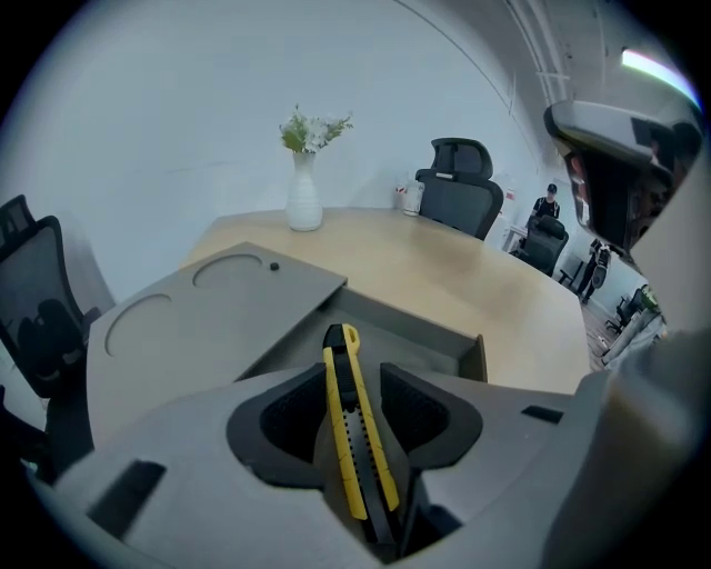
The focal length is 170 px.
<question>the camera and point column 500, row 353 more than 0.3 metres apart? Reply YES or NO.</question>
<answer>NO</answer>
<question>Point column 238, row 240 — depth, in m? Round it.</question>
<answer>I'd estimate 0.36 metres.</answer>
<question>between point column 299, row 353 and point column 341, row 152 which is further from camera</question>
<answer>Point column 341, row 152 is the more distant one.</answer>
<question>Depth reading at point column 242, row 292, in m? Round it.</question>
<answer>I'd estimate 0.14 metres.</answer>
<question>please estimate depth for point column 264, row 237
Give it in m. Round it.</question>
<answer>About 0.39 metres from the camera.</answer>
